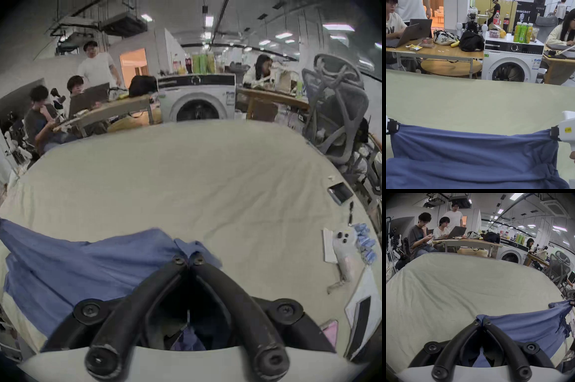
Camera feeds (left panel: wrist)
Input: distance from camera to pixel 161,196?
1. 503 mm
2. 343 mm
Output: 2
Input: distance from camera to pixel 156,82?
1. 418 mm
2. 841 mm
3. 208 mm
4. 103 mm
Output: 2
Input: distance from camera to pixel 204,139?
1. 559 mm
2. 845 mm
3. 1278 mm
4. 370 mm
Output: 1
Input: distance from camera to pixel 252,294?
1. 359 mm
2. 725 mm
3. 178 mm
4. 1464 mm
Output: 3
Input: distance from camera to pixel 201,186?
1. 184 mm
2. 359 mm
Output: 2
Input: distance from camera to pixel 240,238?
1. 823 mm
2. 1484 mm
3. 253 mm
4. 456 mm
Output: 3
